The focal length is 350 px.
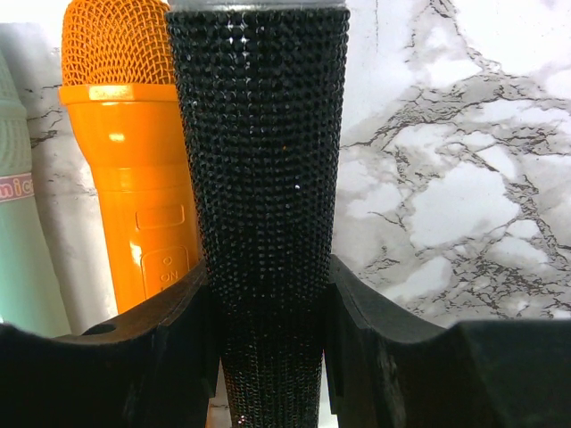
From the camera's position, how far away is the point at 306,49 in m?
0.065

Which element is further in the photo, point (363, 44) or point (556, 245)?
point (556, 245)

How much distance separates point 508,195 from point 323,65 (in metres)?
0.153

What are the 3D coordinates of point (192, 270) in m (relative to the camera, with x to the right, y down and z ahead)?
(-0.033, 0.019, 0.120)

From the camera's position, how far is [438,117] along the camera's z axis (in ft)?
0.546

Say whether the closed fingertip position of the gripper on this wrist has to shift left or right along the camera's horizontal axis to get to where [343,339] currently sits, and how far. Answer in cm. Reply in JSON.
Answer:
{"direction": "right", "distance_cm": 2.1}

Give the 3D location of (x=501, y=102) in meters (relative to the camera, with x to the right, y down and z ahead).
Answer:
(0.104, -0.055, 0.168)

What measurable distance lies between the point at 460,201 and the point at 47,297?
0.193 metres

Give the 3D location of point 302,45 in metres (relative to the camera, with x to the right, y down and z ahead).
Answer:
(0.003, -0.031, 0.064)

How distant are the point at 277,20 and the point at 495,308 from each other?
0.191 metres

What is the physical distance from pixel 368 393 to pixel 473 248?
14.1 cm

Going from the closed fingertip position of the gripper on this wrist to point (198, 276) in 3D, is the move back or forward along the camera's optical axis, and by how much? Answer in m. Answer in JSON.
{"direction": "back", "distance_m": 0.036}

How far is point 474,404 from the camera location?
0.035 metres

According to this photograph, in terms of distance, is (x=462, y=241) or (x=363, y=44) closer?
(x=363, y=44)

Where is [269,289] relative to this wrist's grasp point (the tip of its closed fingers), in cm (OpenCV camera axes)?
(0.1, 0.0, -5.7)

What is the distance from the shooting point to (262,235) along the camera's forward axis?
0.083 metres

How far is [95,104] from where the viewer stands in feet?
0.357

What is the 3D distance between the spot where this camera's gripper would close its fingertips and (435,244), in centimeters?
8.7

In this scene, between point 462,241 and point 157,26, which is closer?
point 157,26

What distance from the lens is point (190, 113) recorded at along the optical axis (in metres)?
0.073

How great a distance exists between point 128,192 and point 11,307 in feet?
0.217

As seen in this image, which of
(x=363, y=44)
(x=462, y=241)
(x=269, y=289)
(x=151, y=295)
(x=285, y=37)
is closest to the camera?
(x=285, y=37)

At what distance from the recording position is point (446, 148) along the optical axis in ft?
0.557

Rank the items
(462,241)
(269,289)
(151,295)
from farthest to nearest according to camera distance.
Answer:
(462,241)
(151,295)
(269,289)

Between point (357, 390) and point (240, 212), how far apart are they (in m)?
0.047

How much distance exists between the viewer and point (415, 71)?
0.162m

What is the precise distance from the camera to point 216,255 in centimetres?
9.1
